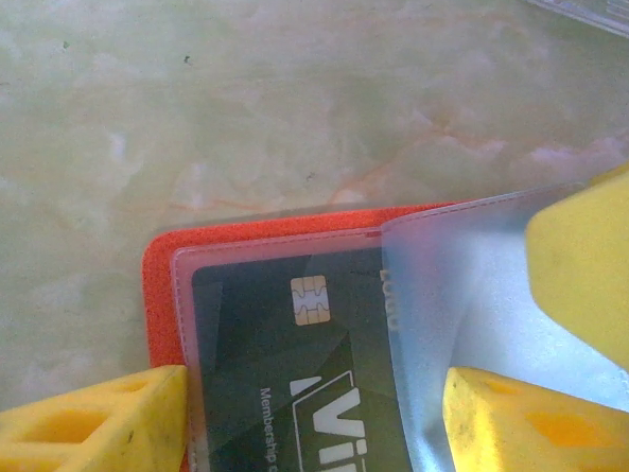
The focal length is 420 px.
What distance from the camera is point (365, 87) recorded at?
0.117 m

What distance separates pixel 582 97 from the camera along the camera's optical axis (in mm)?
134

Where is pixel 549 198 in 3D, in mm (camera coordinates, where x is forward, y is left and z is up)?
(124, -70, 11)

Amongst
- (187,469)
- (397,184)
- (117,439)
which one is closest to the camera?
(117,439)

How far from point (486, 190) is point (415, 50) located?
4.6cm

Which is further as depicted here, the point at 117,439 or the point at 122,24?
the point at 122,24

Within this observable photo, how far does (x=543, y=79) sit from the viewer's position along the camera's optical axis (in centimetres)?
13.2

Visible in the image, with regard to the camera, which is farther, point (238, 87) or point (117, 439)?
point (238, 87)

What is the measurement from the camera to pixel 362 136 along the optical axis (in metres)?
0.115

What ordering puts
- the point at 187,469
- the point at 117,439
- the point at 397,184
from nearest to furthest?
the point at 117,439 → the point at 187,469 → the point at 397,184

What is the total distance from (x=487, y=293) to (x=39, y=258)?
10.8 centimetres

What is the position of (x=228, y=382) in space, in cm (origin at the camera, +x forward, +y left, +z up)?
(9.4, 1.9, -3.3)

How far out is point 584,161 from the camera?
13.1cm

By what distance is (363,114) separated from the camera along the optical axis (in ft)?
0.380

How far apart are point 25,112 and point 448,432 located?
12.2cm

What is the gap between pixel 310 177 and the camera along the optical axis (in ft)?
0.361

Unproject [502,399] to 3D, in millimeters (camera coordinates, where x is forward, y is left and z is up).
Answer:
(74, -33, -29)

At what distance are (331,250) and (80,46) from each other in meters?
0.080

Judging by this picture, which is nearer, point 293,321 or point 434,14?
point 293,321

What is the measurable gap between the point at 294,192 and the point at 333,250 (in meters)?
0.018

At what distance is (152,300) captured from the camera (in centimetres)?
9.5

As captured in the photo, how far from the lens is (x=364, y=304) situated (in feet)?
0.339

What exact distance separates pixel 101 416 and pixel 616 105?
6.64 inches
